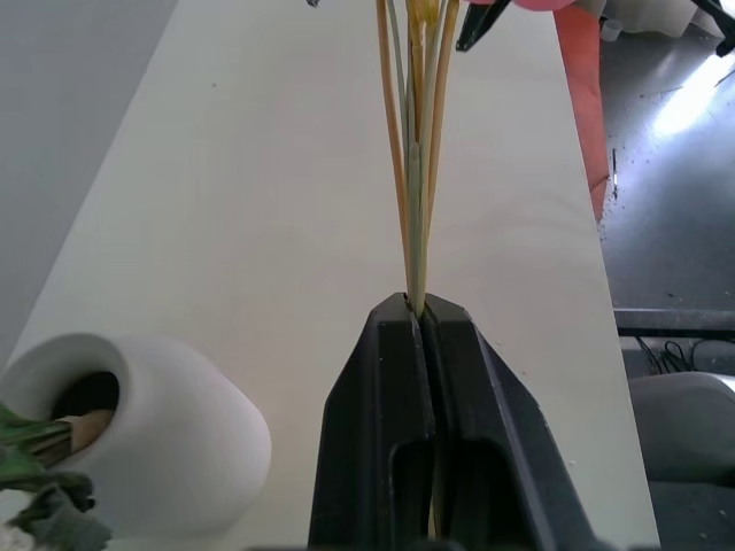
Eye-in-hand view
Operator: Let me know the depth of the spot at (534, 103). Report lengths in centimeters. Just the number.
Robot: 39.3
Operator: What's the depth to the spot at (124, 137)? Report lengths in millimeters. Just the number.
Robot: 392
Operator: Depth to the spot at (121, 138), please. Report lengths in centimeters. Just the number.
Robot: 39.2
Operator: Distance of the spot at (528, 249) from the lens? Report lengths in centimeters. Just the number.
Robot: 32.0
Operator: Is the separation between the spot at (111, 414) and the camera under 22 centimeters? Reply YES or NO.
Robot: YES
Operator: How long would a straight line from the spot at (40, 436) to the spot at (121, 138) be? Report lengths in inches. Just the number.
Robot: 13.3
